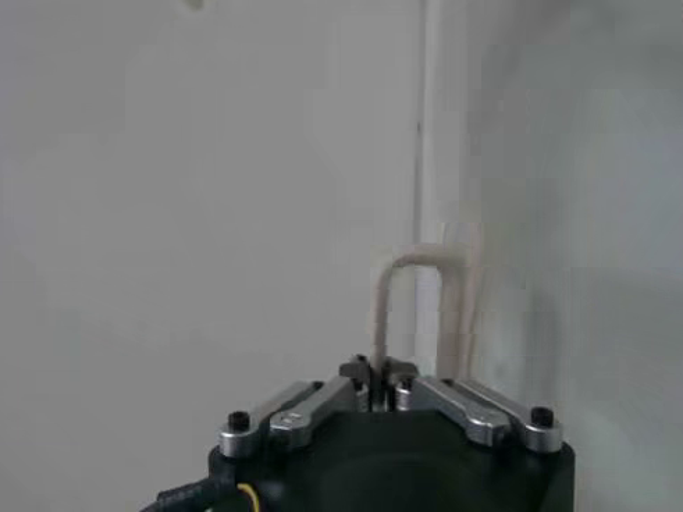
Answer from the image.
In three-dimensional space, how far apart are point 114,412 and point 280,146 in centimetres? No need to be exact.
Just about 39 centimetres.
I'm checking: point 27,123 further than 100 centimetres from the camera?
Nope.
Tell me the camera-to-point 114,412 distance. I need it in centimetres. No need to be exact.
58 centimetres from the camera.
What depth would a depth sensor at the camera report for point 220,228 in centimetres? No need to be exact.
It's 55 centimetres away.
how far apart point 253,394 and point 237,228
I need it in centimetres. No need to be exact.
Roughly 21 centimetres in a straight line.
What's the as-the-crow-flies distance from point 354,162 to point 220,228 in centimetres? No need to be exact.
18 centimetres or so.
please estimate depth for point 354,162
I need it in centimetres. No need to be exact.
The depth is 55 centimetres.
